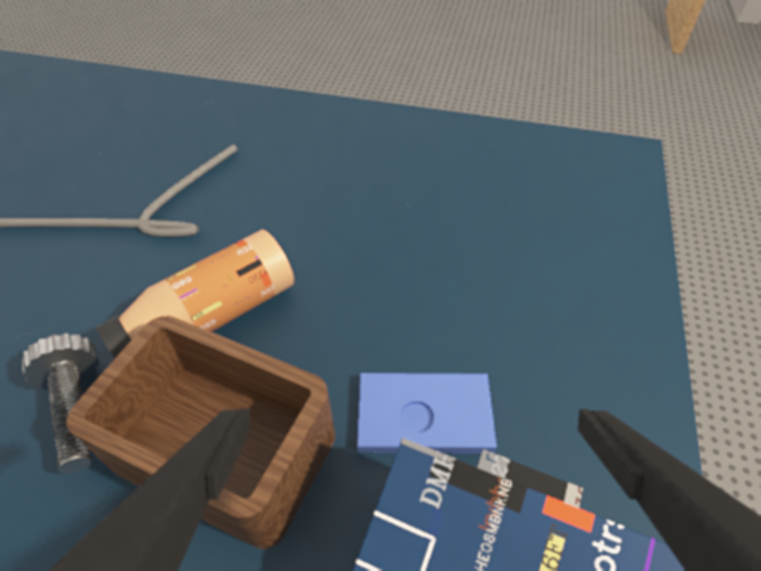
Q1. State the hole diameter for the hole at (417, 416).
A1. 1.9 centimetres

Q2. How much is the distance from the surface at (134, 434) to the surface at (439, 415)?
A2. 17.1 centimetres

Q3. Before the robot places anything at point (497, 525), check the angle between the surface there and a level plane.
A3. 20°

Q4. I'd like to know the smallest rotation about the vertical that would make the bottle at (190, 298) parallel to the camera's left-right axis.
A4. 38°

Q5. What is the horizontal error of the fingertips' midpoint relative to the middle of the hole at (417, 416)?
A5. 7.9 centimetres

